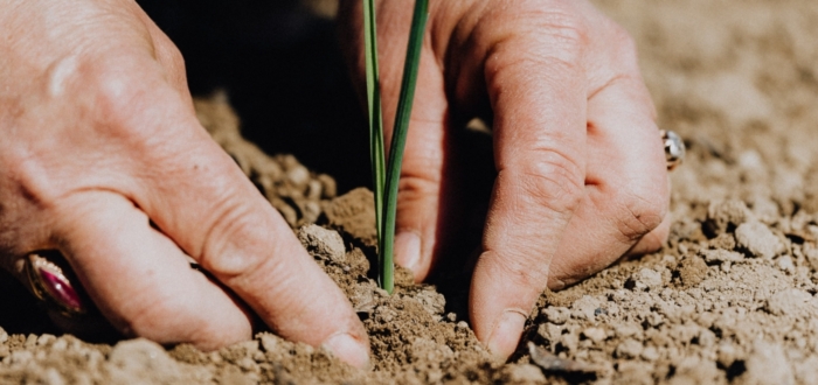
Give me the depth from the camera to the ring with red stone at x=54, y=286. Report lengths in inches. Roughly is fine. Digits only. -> 9
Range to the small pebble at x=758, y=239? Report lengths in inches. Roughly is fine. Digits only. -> 10
